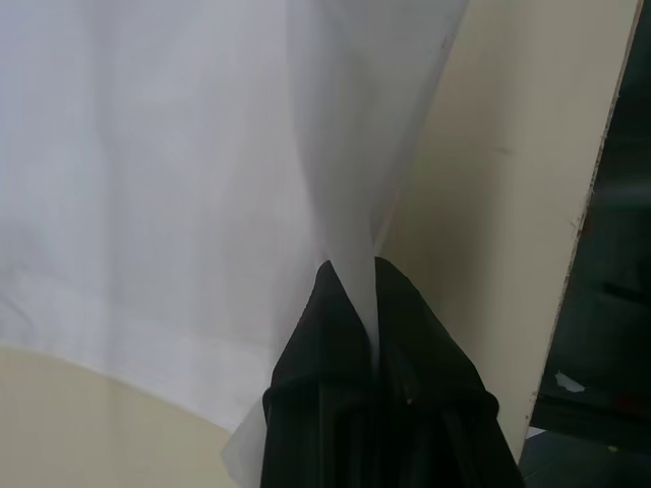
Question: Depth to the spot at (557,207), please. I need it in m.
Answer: 0.127 meters

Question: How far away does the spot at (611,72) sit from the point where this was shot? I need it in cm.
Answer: 12.5 centimeters

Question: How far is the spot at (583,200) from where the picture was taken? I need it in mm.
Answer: 126 millimeters

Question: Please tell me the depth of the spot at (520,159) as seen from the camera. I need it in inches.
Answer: 5.0 inches

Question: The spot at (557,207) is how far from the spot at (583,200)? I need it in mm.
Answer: 8 millimeters

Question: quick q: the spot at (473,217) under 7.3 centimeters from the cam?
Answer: nope

